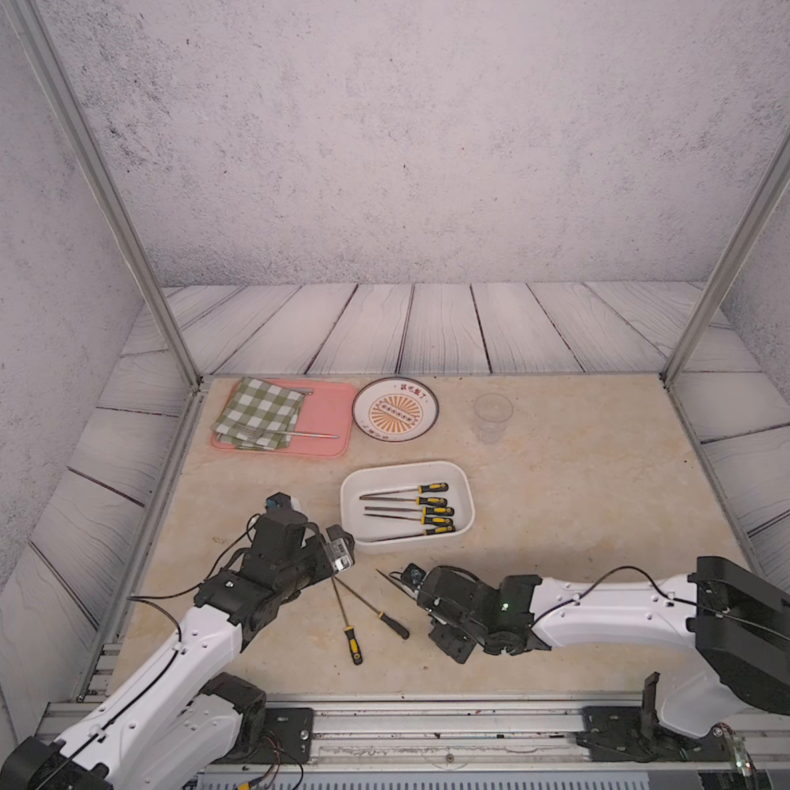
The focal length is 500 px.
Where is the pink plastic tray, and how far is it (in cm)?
(326, 419), 114.2 cm
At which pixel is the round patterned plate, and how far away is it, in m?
(390, 409), 1.167 m
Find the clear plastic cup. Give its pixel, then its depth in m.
(492, 411), 1.107 m
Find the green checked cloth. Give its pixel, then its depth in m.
(259, 414), 1.147 m
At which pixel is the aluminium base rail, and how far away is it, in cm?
(362, 735), 75.9 cm
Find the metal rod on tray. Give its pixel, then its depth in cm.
(293, 433), 112.0 cm
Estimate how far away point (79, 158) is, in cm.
84.8
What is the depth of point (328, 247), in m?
1.018
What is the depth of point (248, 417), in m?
1.143
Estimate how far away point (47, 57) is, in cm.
74.9
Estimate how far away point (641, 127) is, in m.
0.850
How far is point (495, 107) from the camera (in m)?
0.830
